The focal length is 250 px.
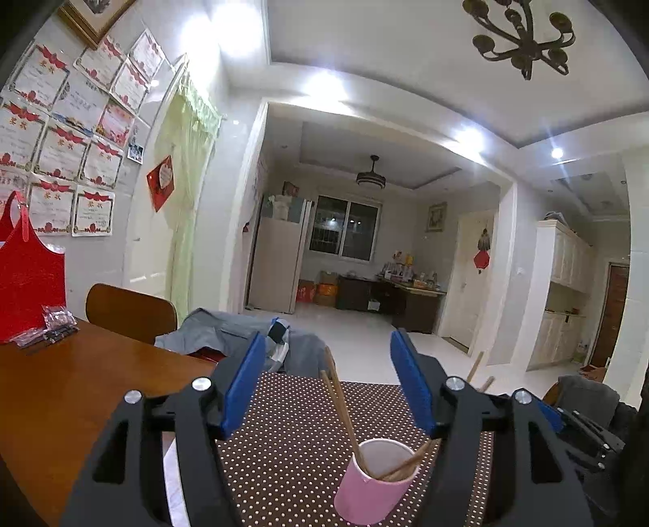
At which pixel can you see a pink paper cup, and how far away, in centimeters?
[375, 483], 19.5 centimeters

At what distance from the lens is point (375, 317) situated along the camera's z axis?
4.309 meters

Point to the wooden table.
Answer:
(81,385)

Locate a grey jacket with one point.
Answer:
[243,333]

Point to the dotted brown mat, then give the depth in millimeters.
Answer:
[292, 438], 378 millimeters

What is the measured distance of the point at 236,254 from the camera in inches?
94.64

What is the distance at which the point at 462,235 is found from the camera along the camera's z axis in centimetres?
354.0

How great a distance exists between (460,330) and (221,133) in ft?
13.080

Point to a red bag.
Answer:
[29, 284]

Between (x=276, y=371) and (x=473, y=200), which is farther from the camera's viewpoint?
(x=473, y=200)

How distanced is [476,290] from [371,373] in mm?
2100

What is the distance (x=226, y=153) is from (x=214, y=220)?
0.665 metres

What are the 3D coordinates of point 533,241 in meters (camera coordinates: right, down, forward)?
(2.848, -0.400, 2.548)

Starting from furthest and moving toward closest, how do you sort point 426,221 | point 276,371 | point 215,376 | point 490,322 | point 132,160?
point 426,221, point 490,322, point 132,160, point 276,371, point 215,376

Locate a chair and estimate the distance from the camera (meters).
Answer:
[130, 312], 0.694 meters

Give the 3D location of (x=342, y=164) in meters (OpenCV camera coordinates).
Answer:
(0.281, -1.915, 4.230)

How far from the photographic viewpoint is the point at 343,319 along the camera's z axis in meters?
3.829

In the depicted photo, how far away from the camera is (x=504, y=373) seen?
2.310m

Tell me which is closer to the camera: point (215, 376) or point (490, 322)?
point (215, 376)

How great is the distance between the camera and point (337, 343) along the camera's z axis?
2.777 meters

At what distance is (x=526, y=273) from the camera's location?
2.553 m

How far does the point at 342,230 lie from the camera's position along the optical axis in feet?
15.298

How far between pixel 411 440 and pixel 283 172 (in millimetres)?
4623
